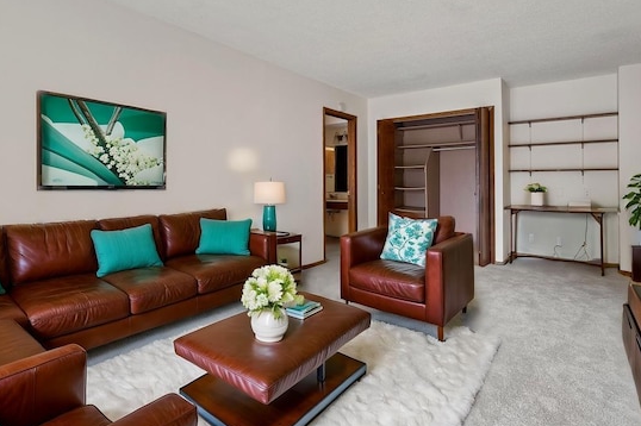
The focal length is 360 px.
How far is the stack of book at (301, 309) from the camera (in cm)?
209.2
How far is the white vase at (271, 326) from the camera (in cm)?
174.6
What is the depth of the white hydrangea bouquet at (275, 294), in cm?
174.4
